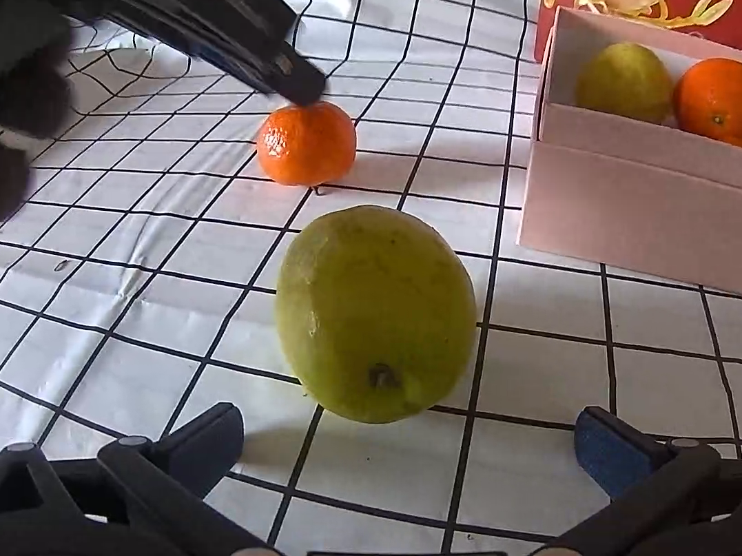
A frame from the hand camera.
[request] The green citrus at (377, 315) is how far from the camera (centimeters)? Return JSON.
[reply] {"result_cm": 11.7}
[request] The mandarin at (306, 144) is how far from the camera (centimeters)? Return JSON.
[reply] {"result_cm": 22.5}
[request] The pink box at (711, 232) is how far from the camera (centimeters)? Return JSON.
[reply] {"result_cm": 18.2}
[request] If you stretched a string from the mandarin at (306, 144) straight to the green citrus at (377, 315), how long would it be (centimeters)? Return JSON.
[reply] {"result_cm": 13.5}
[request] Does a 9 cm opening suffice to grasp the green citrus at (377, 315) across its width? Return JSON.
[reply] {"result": true}
